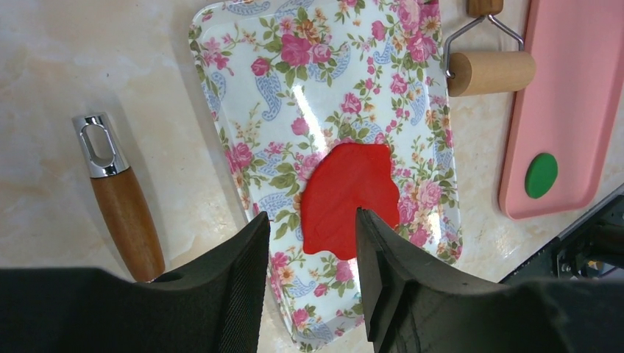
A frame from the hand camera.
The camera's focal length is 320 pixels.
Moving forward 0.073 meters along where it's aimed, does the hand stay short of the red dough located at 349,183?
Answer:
Yes.
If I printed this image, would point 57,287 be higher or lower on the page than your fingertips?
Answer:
Lower.
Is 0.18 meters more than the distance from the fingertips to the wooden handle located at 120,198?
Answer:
Yes.
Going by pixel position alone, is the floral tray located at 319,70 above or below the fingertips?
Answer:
Above.
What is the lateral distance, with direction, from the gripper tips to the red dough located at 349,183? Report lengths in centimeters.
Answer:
Right 2.9 centimeters.
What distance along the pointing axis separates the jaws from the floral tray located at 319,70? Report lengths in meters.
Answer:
0.146 meters.
